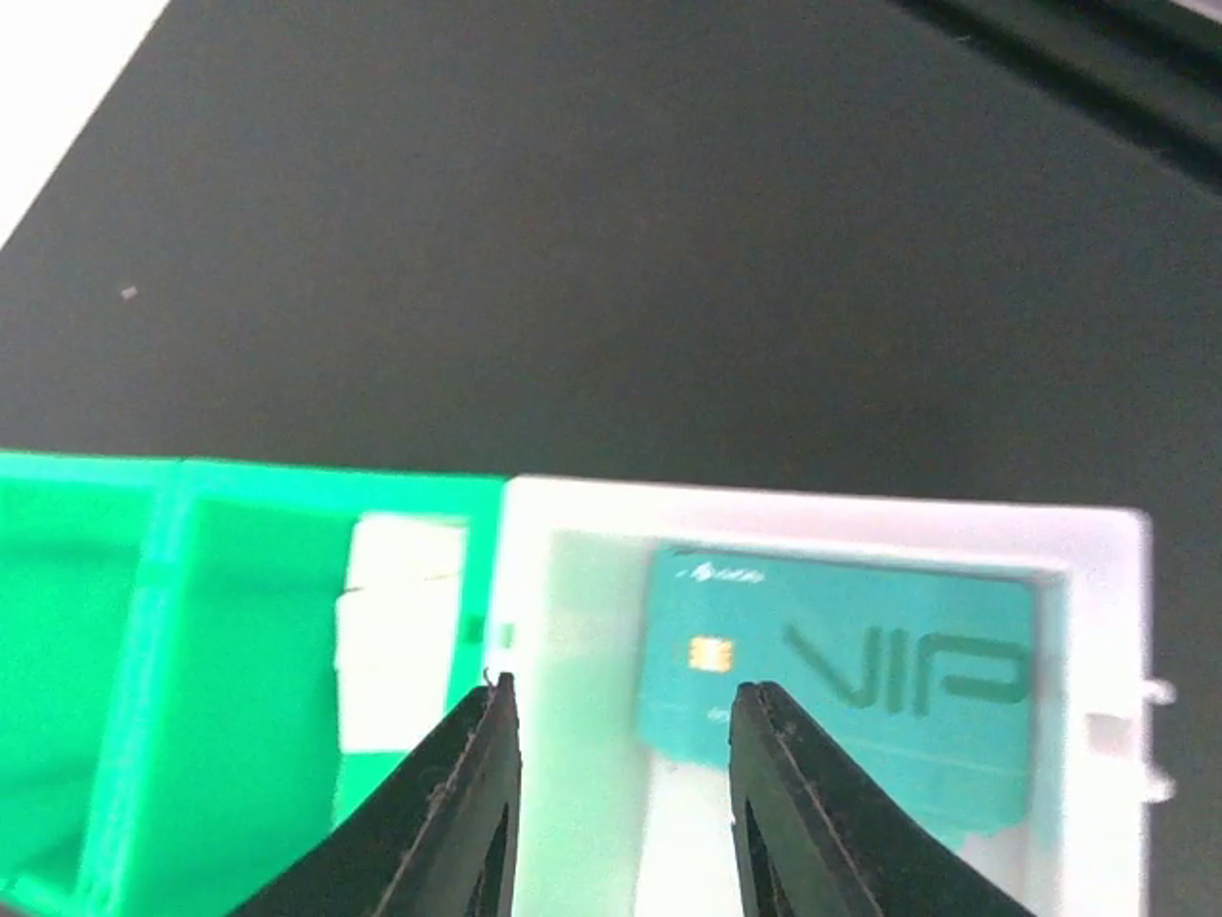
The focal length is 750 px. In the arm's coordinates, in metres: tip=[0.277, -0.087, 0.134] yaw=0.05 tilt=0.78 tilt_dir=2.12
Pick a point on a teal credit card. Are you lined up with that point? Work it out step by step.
Teal credit card: pixel (909, 663)
Going straight down, the gripper lands at: (804, 671)
Gap right in the image: about 0.026 m
Gap up in the image: about 0.003 m
Image right, in the arm's axes = (cos(yaw), sin(yaw)) = (cos(0.05), sin(0.05)) = (0.999, 0.050)
Image up, in the arm's axes = (-sin(yaw), cos(yaw)) = (-0.050, 0.999)
Move = gap right * image right + gap up * image up = 0.026 * (0.999, 0.050) + 0.003 * (-0.050, 0.999) = (0.026, 0.004) m
New position = tip + move = (0.277, -0.087) + (0.026, 0.004) = (0.303, -0.083) m
Length of the move = sqrt(0.026^2 + 0.004^2) = 0.026 m
Lined up (within 0.02 m)? 0.026 >= 0.02, so no
